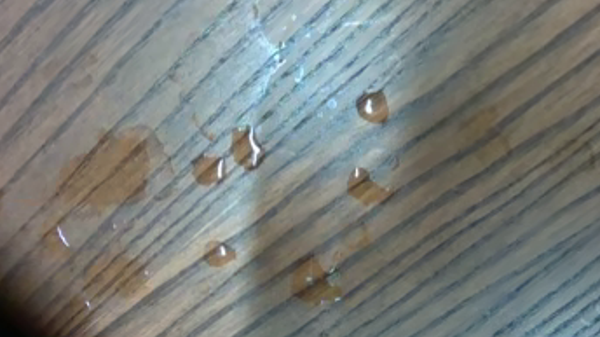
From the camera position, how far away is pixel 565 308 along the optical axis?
162 millimetres

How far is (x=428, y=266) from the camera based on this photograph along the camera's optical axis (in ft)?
0.551

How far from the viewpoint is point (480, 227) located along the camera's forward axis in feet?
0.536

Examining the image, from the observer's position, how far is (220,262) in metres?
0.180

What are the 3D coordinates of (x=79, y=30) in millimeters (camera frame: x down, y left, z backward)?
(-41, 65, -179)

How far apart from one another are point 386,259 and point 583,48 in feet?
0.275

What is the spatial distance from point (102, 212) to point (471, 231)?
115 mm

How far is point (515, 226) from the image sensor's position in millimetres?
161

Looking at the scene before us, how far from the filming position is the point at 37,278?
0.193 meters

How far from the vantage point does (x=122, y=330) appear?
190 millimetres

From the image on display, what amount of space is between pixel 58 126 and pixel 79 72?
0.018 metres

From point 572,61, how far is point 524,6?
2.1 cm

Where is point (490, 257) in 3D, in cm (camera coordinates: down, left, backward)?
(2.7, -5.8, -16.4)

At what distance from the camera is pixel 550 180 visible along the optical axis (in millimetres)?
158

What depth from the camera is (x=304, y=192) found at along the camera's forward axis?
172 millimetres

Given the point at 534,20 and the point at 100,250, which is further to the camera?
the point at 100,250

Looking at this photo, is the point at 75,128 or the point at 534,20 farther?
the point at 75,128

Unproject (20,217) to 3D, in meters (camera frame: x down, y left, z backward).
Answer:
(0.016, 0.088, -0.191)

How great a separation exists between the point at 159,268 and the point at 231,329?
3.0 centimetres

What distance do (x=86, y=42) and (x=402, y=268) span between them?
117mm
